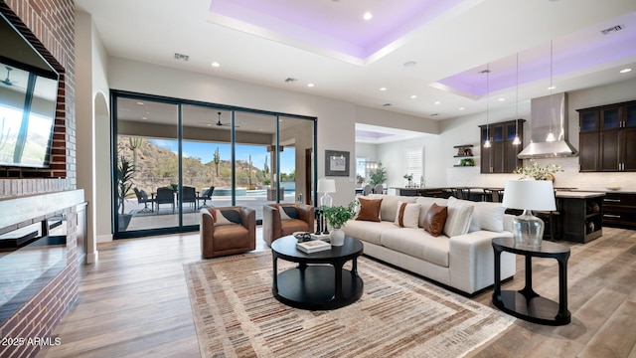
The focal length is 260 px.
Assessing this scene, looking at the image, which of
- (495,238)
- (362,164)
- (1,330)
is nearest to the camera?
(1,330)

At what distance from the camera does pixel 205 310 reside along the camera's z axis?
7.98ft

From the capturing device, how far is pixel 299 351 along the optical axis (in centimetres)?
186

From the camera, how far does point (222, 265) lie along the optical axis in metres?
3.61

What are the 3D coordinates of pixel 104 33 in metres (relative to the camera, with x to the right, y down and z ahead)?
(-3.22, -2.20, 4.00)

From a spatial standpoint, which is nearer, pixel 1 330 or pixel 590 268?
pixel 1 330

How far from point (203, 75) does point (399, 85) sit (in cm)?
432

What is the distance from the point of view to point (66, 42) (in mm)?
2617

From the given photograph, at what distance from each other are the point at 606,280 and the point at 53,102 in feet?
19.4

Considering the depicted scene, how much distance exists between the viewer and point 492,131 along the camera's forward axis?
8.13 m

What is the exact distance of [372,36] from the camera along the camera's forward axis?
4.65m

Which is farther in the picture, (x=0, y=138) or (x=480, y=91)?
(x=480, y=91)

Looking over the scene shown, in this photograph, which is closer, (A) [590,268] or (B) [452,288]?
(B) [452,288]

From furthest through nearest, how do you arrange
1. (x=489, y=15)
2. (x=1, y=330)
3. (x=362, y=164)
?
1. (x=362, y=164)
2. (x=489, y=15)
3. (x=1, y=330)

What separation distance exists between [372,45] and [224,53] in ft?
8.75

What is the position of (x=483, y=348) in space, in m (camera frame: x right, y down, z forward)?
(1.19, 1.22, 1.90)

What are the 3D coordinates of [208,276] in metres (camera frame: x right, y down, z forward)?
(-1.33, 1.18, 3.20)

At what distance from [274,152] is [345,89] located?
2.40 m

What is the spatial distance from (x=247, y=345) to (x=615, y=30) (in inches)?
273

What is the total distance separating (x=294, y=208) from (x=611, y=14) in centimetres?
519

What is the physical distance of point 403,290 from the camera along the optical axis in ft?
9.18

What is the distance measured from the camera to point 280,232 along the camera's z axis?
4402mm

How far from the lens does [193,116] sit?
6363mm
